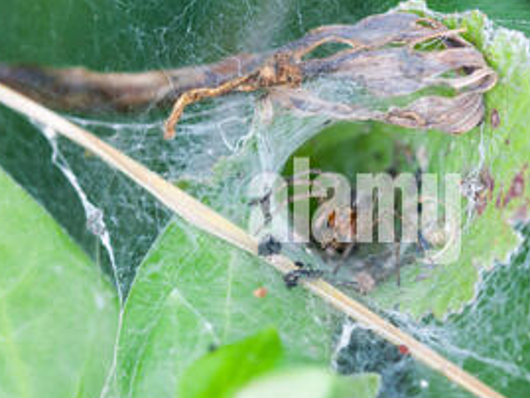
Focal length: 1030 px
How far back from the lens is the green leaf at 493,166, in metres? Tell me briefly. The green leaf at 493,166 sits about 0.101 meters away.
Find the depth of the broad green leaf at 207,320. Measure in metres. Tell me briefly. 0.097 meters from the camera.
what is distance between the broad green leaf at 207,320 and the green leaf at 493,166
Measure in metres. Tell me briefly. Roughly 0.032 meters in a straight line.
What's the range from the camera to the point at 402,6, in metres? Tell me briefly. Its depth is about 0.103 meters.
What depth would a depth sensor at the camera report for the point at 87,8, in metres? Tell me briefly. Somewhere near 0.112 meters.
